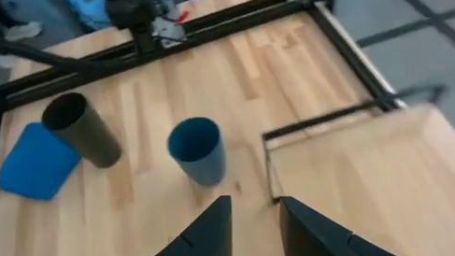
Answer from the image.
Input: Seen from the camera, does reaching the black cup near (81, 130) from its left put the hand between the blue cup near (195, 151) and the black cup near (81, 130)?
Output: no
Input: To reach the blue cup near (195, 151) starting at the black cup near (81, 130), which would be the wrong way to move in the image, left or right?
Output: left
